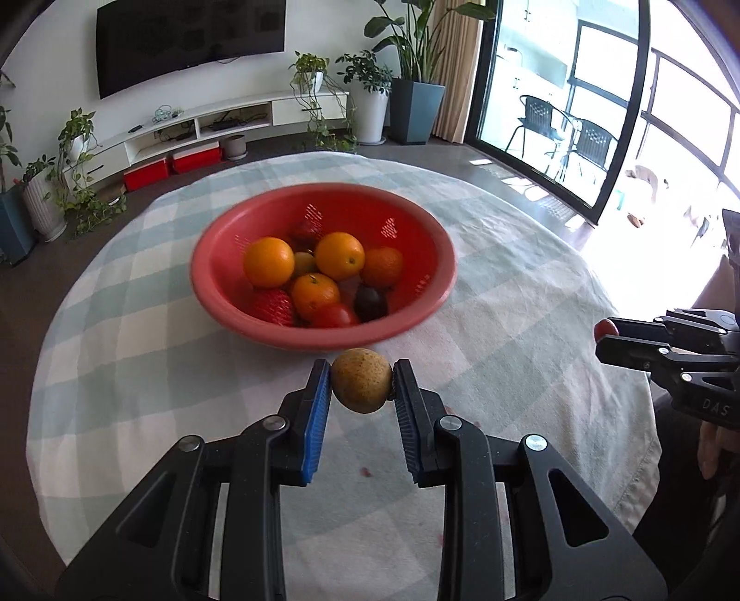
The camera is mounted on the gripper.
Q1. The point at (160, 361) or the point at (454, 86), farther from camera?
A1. the point at (454, 86)

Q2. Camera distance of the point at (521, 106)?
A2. 1.804 meters

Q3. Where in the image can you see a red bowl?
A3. (430, 258)

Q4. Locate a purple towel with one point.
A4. I don't see any purple towel in this image.

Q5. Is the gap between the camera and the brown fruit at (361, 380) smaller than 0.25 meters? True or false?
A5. true

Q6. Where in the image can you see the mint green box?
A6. This image doesn't seem to have a mint green box in it.

